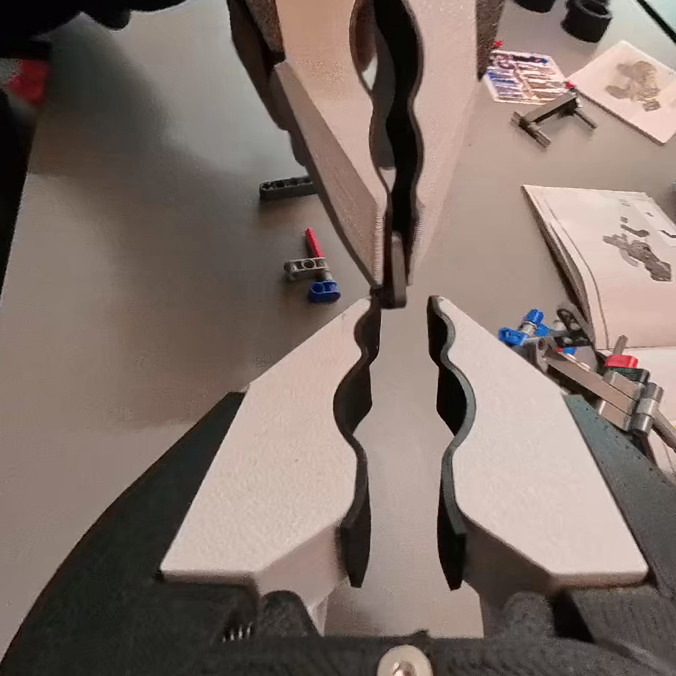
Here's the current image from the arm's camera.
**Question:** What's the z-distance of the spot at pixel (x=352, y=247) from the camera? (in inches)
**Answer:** Around 5.6 in

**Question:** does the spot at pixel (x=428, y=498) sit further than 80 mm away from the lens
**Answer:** Yes

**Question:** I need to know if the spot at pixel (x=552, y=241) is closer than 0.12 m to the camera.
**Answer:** No

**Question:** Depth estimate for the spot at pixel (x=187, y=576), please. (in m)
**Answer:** Around 0.066 m

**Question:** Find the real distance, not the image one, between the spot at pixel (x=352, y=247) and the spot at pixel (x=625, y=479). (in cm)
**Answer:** Around 9.7 cm

